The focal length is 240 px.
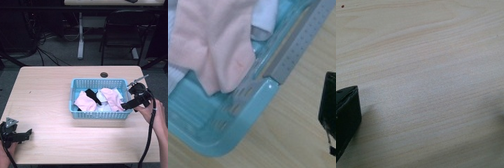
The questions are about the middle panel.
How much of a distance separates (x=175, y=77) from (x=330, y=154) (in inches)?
6.63

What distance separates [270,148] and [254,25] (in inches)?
4.73

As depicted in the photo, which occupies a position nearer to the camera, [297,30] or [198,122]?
[297,30]

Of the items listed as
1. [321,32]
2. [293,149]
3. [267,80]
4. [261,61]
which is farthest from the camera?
[321,32]

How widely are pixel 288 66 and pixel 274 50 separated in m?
0.035

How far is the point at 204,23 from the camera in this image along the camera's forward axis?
21.5cm

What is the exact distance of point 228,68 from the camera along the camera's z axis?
0.736 ft

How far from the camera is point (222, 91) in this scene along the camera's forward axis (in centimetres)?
22.6

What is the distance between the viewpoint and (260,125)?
0.244 metres

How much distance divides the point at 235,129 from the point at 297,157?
119 mm

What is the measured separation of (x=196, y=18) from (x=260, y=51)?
7.2cm

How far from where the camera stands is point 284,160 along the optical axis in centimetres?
24.7

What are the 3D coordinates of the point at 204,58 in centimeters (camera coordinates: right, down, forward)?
(-4.4, -2.4, 21.9)

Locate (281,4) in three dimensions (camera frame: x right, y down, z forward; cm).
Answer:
(3.1, -8.6, 26.6)

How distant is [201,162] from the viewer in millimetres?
224

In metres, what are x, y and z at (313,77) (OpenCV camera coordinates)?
(0.061, -0.008, 0.267)

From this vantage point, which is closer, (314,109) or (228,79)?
(228,79)

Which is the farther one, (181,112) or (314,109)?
(314,109)

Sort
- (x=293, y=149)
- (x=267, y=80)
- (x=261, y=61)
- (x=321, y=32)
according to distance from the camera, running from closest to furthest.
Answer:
1. (x=267, y=80)
2. (x=261, y=61)
3. (x=293, y=149)
4. (x=321, y=32)

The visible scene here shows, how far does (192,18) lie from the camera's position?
0.698 feet

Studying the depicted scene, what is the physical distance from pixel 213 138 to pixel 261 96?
0.139 feet

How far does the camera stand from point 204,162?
225mm

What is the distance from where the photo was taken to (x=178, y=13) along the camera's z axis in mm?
209
